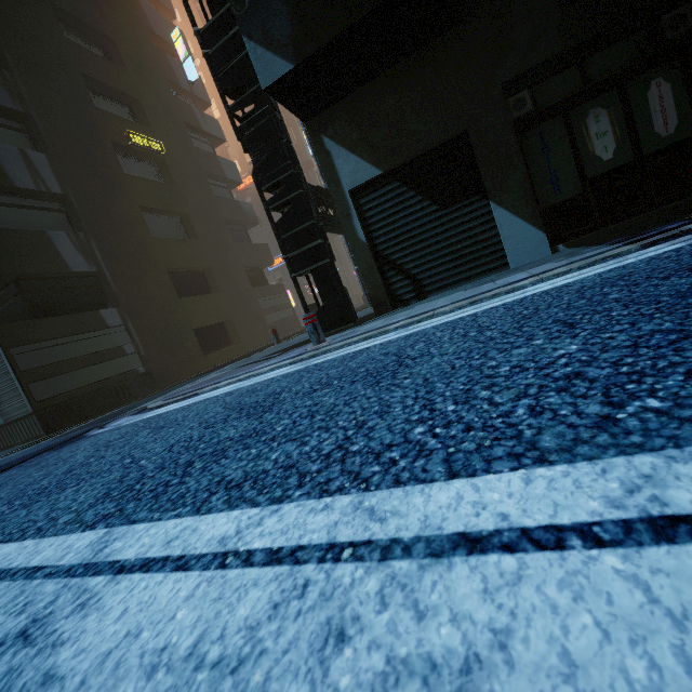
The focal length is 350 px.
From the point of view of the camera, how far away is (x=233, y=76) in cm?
691

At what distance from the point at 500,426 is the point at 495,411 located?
0.39 ft

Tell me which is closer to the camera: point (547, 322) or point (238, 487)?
point (238, 487)

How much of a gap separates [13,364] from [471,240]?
12.8 meters

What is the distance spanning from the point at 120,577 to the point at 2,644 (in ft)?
0.97

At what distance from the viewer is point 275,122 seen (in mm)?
6871

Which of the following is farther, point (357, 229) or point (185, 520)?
point (357, 229)

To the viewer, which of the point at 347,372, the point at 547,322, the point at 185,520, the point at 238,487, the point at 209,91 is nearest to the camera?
the point at 185,520

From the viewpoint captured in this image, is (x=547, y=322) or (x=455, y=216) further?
(x=455, y=216)

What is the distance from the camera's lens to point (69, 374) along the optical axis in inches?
448

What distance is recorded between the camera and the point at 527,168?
601 cm

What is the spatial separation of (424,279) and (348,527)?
6349mm

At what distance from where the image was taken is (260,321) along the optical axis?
21500 mm

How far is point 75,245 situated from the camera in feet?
41.7

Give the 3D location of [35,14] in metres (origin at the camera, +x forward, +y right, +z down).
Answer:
(14.02, -12.59, -13.42)

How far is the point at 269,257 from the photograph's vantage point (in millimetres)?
24828

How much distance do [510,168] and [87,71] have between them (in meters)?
19.6

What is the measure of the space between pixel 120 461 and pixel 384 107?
6.72m

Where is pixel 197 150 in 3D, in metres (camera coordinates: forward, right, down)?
(20.94, -9.00, -11.81)

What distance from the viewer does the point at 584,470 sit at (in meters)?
0.77

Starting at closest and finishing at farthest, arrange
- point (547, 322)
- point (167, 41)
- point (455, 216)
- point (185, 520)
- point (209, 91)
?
point (185, 520) < point (547, 322) < point (455, 216) < point (167, 41) < point (209, 91)

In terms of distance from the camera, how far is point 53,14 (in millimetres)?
14781

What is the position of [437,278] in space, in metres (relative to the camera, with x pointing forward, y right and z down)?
(6.71, 1.77, -1.31)
